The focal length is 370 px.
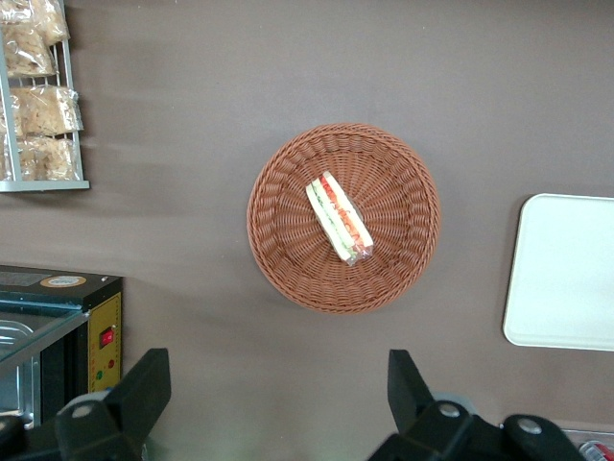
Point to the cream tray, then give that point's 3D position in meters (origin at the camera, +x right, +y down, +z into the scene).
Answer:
(565,269), at (0.438, 0.058, 0.633)

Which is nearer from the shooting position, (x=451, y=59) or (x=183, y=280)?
(x=451, y=59)

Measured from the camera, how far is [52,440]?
0.100 metres

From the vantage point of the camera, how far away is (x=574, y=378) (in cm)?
66.5

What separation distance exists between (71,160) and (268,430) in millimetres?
572

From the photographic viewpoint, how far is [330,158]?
23.42 inches

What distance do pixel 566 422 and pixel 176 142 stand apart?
85.0cm

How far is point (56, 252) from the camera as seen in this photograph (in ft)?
2.085

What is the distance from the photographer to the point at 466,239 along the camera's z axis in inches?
24.71

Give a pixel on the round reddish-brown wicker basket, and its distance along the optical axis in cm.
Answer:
(279, 250), 61.5 cm

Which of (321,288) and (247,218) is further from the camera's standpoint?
(321,288)

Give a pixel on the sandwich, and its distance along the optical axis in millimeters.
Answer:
(338, 218), 530 millimeters

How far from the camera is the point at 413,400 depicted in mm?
113

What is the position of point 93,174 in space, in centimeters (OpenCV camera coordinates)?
(-35.9, -10.2, 61.5)

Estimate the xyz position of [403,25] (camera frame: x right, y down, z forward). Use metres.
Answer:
(0.146, -0.326, 0.575)

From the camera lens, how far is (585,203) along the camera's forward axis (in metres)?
0.615

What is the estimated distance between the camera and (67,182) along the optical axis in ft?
1.878

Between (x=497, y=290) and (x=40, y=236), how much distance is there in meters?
0.790

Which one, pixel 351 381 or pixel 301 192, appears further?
pixel 351 381

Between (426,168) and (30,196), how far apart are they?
64.8 cm
